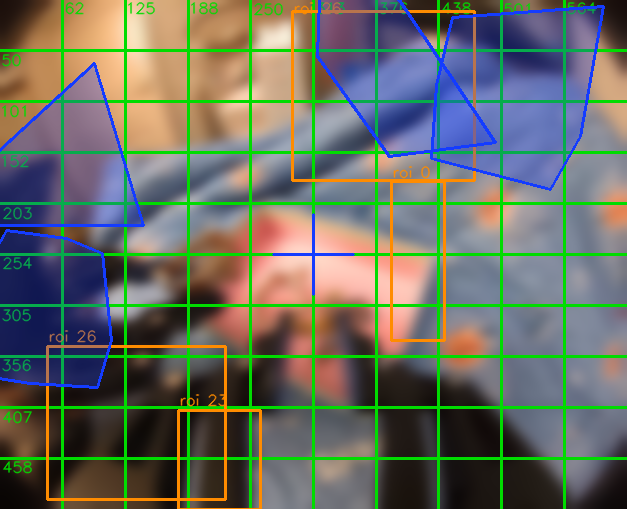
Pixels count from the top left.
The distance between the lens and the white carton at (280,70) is 0.43 meters.
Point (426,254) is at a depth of 0.20 meters.
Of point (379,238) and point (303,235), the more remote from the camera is point (303,235).
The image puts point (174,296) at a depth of 0.13 meters.
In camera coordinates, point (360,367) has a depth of 0.08 meters.
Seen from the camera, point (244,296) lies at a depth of 0.25 meters.
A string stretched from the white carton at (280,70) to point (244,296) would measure 0.50 meters.
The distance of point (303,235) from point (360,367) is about 0.21 meters.
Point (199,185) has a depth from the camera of 0.34 meters.
